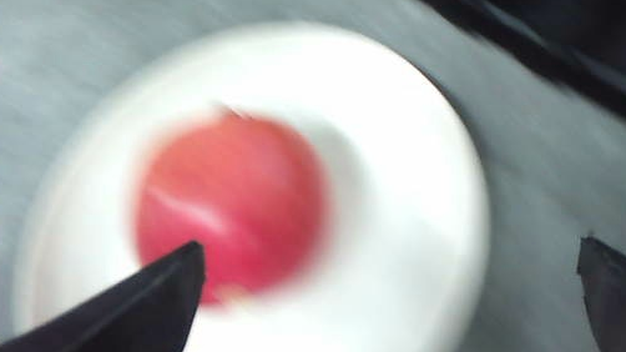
**Question:** Tell me the width of the pomegranate in the real world. Say it as you would aloud.
**Answer:** Seven centimetres.

**Question:** What is the direct line distance between the white plate seen at x=344, y=346 and the pomegranate seen at x=236, y=184? Say it as you would aloud.
**Answer:** Nine centimetres.

**Question:** The white plate vs the pomegranate, which is nearer the lens?
**Answer:** The pomegranate.

